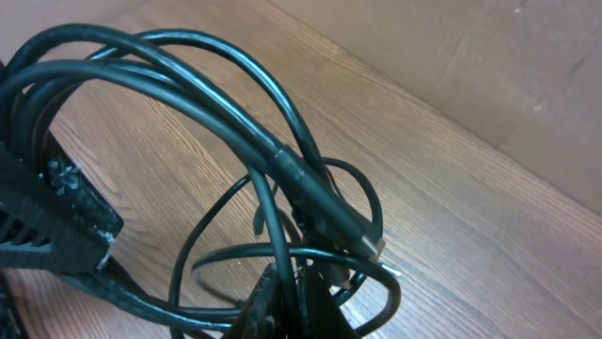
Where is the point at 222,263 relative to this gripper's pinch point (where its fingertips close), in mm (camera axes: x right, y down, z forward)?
(-118, 113, 379)

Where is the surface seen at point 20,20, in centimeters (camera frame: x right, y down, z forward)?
(-61.3, -32.5, 66.9)

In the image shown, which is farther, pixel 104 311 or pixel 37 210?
pixel 104 311

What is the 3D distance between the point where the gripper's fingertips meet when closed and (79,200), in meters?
0.084

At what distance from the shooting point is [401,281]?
44.8 cm

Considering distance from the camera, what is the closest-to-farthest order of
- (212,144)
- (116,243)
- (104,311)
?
(104,311), (116,243), (212,144)

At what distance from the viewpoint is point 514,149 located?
52.2 centimetres

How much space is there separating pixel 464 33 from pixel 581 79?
162 millimetres

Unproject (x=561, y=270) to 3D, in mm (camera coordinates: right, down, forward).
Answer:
(387, 151, 445)

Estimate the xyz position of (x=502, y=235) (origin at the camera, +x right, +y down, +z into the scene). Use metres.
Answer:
(0.320, 0.106, 0.474)

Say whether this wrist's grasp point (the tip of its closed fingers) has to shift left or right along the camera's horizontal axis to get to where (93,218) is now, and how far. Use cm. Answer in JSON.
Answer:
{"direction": "left", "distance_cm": 7.6}

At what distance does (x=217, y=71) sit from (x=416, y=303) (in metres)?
0.585

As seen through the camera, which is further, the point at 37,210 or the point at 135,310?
the point at 135,310

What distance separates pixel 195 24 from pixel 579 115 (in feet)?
2.566

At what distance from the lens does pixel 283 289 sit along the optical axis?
0.259 feet

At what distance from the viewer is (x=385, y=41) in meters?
0.590

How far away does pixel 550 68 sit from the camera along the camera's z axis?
1.334 ft

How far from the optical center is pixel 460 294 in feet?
1.432

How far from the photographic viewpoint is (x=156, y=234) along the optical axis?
501mm

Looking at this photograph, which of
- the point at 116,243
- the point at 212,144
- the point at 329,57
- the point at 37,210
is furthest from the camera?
the point at 329,57

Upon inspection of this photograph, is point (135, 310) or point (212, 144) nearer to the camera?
point (135, 310)

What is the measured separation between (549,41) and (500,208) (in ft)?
0.827

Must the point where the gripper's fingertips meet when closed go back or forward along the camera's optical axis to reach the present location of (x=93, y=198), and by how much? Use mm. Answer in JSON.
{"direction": "forward", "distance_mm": 17}

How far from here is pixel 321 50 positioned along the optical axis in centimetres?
69.0

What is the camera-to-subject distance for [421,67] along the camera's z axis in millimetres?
562

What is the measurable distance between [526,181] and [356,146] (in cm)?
29.3

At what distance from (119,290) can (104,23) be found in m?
0.889
